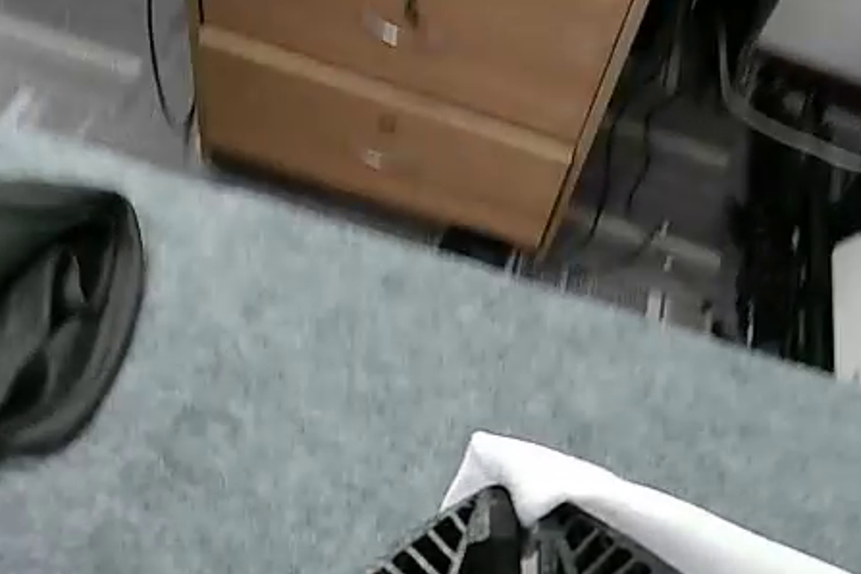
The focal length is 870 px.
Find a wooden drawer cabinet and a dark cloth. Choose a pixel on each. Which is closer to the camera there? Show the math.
Wooden drawer cabinet: pixel (411, 54), depth ≈ 103.7 cm
Dark cloth: pixel (41, 322), depth ≈ 31.1 cm
Depths: 31.1 < 103.7
Answer: dark cloth
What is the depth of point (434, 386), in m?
0.36
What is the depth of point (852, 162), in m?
1.50
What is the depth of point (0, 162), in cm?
34.9
